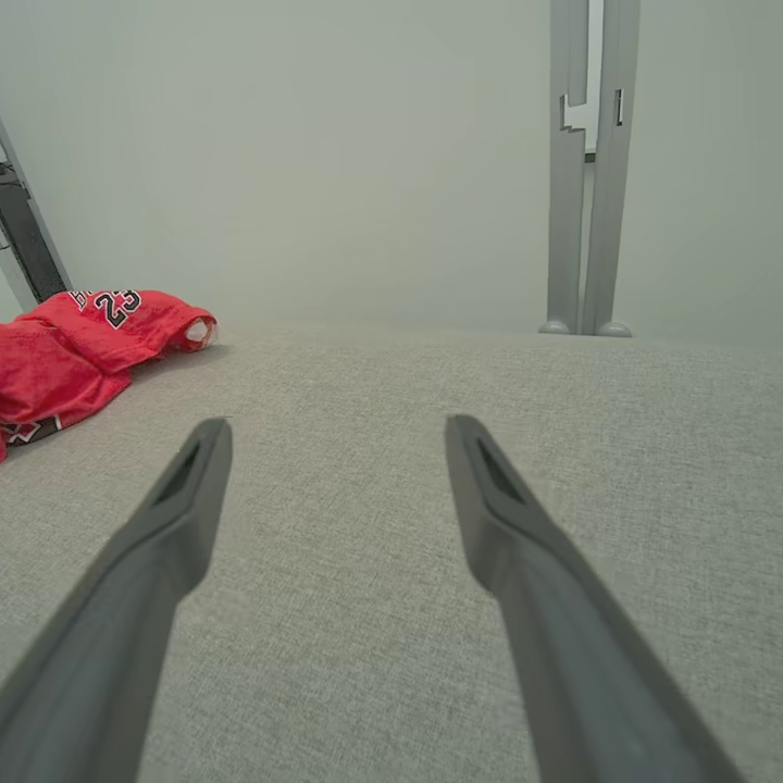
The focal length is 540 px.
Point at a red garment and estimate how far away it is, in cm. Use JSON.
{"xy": [16, 378], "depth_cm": 38.7}
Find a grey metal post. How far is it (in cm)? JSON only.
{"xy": [601, 275], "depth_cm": 62.9}
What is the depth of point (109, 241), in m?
1.013
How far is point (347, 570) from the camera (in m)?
0.240
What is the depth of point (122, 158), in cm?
89.3
